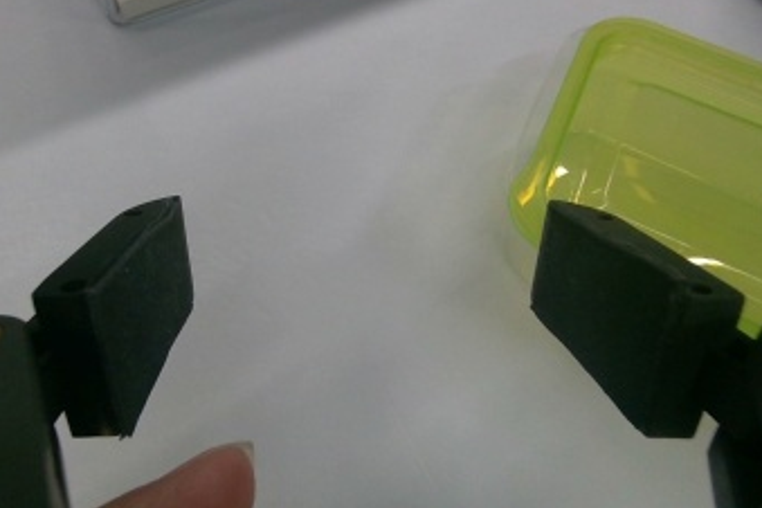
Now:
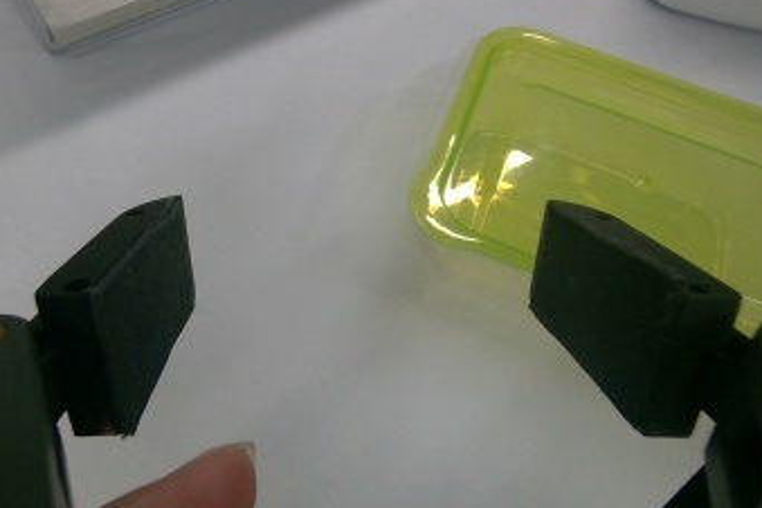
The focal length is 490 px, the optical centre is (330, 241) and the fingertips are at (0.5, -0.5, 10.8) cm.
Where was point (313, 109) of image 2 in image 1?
[387, 96]
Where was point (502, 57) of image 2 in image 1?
[610, 50]
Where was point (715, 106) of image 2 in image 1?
out of view
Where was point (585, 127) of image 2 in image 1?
[700, 131]
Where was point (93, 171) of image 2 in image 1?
[151, 151]
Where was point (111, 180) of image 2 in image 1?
[168, 161]
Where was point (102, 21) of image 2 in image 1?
out of view
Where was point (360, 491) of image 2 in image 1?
out of view
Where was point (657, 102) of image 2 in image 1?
out of view
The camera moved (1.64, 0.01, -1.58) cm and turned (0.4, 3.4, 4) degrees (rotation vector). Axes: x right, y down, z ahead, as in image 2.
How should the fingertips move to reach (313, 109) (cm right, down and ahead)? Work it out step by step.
In image 1: (387, 96)
Lens distortion: small
Without the rotation = (387, 96) rotated by (-0.4, -3.4, -4) degrees = (348, 98)
Parallax in x = 348 − 313 = 35 px
Pixels from centre = 348 − 330 = 18 px
Depth = (focal length × move right − pixels from centre × move ahead) / parallax = (490 × 1.64 − 18 × (-1.58)) / 35 = (803.6 − (-28.44)) / 35 = 832.04 / 35 = 23.8 cm
Right of the camera = (x − centre x) × depth / focal length = (313 − 330) × 23.8 / 490 = -0.8 cm
Down from the camera = (y − centre y) × depth / focal length = (109 − 241) × 23.8 / 490 = -6.4 cm
From the fingertips = (right, down, depth) − fingertips = (-0.8, -6.4, 23.8) − (0.5, -0.5, 10.8) = (-1.3, -5.9, 13.0) cm
Is that point where the fingertips would close? no
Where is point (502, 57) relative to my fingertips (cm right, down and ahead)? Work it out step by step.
In image 1: (610, 50)
Lens distortion: small
Without the rotation = (610, 50) rotated by (-0.4, -3.4, -4) degrees = (559, 42)
Parallax in x = 559 − 502 = 57 px
Pixels from centre = 559 − 330 = 229 px
Depth = (focal length × move right − pixels from centre × move ahead) / parallax = (490 × 1.64 − 229 × (-1.58)) / 57 = (803.6 − (-361.82)) / 57 = 1165.42 / 57 = 20.4 cm
Right of the camera = (x − centre x) × depth / focal length = (502 − 330) × 20.4 / 490 = 7.2 cm
Down from the camera = (y − centre y) × depth / focal length = (57 − 241) × 20.4 / 490 = -7.7 cm
From the fingertips = (right, down, depth) − fingertips = (7.2, -7.7, 20.4) − (0.5, -0.5, 10.8) = (6.7, -7.2, 9.6) cm
Is that point where the fingertips would close? no
